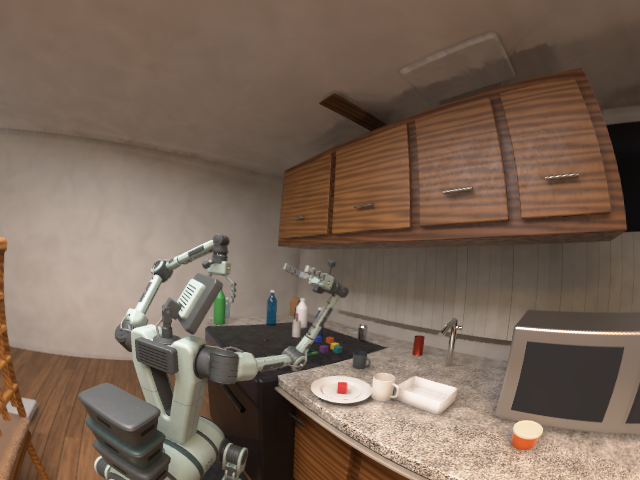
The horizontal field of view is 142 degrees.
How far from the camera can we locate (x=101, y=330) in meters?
2.161

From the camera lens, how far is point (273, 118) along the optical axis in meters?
2.123

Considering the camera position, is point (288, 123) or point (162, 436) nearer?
point (162, 436)

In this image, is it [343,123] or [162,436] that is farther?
[343,123]

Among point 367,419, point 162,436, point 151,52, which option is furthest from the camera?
point 151,52

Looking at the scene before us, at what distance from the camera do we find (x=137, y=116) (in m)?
1.877

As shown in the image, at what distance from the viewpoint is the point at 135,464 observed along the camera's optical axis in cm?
36.0

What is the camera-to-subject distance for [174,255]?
2.832 metres

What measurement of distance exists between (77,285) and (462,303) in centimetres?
396.5

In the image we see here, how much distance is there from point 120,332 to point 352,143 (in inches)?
72.55

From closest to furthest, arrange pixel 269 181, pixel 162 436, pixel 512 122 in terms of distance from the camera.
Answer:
pixel 162 436 < pixel 512 122 < pixel 269 181

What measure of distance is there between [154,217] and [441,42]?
325.8cm

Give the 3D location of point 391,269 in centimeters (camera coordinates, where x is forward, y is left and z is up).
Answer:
(248.6, -70.7, -29.2)

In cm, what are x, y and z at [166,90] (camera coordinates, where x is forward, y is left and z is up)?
(157.3, 122.6, 119.4)

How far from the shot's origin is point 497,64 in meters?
1.054

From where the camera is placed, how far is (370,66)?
1384mm

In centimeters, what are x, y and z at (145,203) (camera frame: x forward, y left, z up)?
(261.2, 210.3, 44.0)

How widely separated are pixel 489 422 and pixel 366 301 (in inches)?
81.97

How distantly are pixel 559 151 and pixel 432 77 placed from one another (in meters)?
0.968

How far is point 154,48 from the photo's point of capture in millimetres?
1097

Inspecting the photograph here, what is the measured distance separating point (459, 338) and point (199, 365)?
2.086 meters

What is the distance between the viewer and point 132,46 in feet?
3.340

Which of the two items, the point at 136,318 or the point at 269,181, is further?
the point at 269,181
